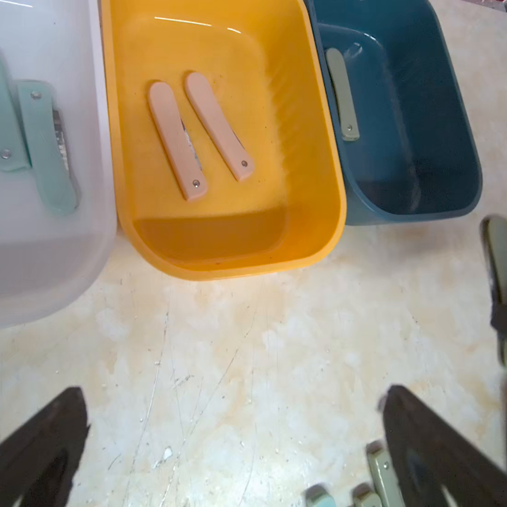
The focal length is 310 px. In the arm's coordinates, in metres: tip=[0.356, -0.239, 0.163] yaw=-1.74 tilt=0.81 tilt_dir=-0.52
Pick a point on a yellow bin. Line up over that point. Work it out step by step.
Yellow bin: at (208, 14)
Spot straight below the gripper: (162, 355)
Gap right in the image ≈ 0.022 m
Gap up in the image ≈ 0.283 m
Image right, in the arm's axes = (cos(yaw), sin(yaw)) = (cos(-1.74), sin(-1.74)) = (-0.168, -0.986)
Image up, in the arm's axes = (-sin(yaw), cos(yaw)) = (0.986, -0.168)
Move = gap right × image right + gap up × image up = 0.022 × (-0.168, -0.986) + 0.283 × (0.986, -0.168) = (0.275, -0.069) m
Target = tip + move = (0.356, -0.239) + (0.275, -0.069) = (0.631, -0.308) m
Distance to move = √(0.275² + (-0.069)²) = 0.284 m
Lined up before moving (within 0.02 m)? 0.284 ≥ 0.02, so no
